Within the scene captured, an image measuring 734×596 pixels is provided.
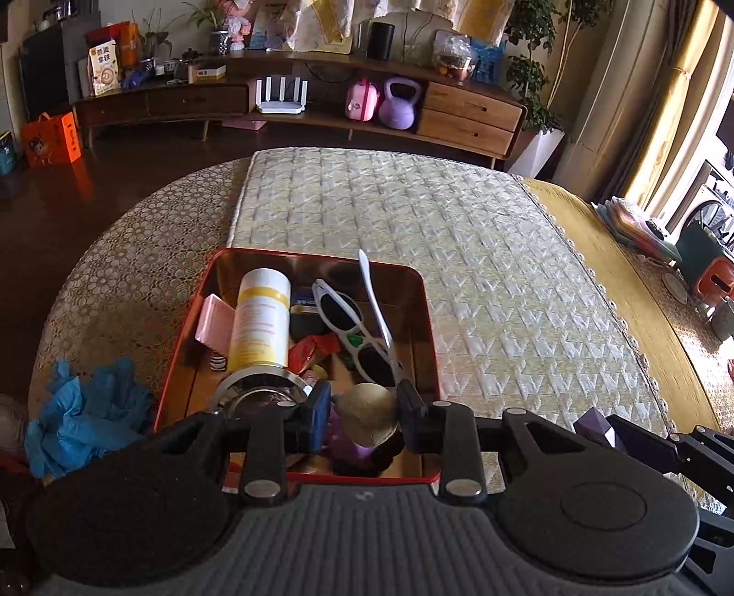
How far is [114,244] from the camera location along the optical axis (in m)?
0.355

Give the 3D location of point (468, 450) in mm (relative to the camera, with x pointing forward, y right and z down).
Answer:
(72, 25, 34)

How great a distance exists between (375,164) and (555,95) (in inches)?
64.87

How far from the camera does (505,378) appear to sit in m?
0.314

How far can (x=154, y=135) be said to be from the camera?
5.124 ft

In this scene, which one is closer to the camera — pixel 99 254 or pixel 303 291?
pixel 303 291

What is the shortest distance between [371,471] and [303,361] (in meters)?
0.102

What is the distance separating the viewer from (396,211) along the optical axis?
18.53 inches

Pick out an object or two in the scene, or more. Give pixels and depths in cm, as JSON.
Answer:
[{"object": "patterned tablecloth", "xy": [138, 257], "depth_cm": 34.8}]

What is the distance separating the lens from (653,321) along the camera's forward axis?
1.400ft

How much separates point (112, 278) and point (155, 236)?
0.266ft

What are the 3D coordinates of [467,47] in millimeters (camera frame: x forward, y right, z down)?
(1292, 517, -1282)

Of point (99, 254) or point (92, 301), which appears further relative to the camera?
point (99, 254)

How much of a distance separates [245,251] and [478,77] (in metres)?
1.903

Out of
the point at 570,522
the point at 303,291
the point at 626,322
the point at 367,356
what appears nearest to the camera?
the point at 570,522

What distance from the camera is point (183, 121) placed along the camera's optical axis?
5.407 feet

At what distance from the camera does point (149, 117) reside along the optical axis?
4.524 ft

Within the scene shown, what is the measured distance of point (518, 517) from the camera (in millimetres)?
49
